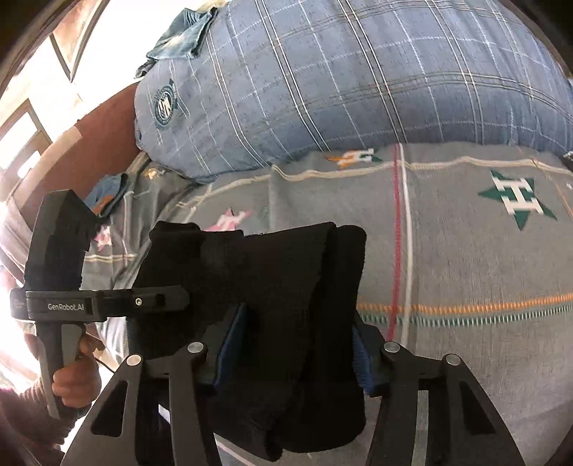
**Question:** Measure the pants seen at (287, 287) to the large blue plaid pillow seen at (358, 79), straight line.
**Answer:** Roughly 35.7 centimeters.

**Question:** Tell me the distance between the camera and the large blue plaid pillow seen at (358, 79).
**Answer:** Estimated at 27.6 centimeters.

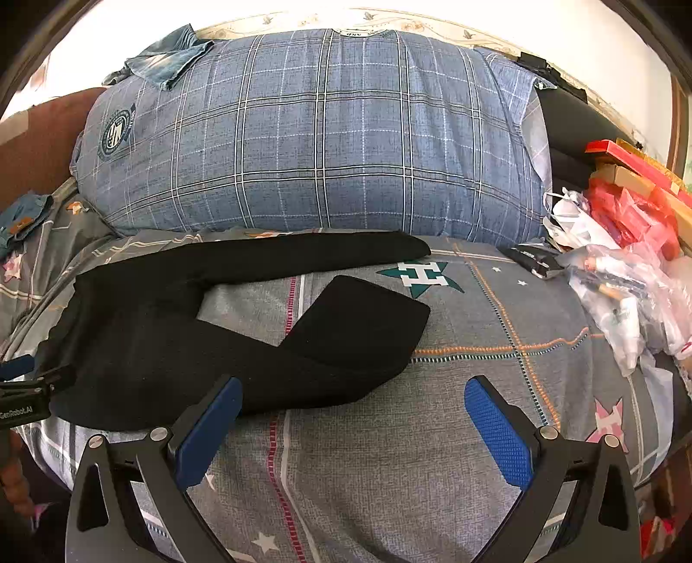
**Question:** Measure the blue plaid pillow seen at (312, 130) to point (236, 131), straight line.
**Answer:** Roughly 14.9 centimeters.

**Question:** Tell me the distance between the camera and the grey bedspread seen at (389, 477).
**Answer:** Estimated at 15.3 centimeters.

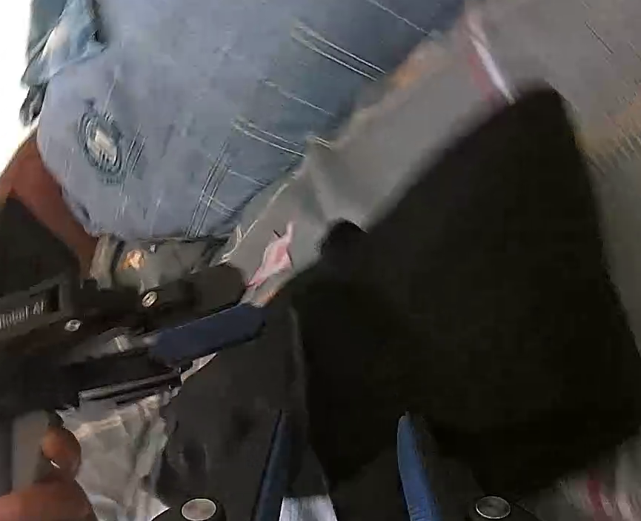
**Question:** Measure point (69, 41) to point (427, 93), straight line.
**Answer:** Roughly 60.5 centimeters.

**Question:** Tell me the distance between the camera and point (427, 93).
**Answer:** Estimated at 32.6 centimeters.

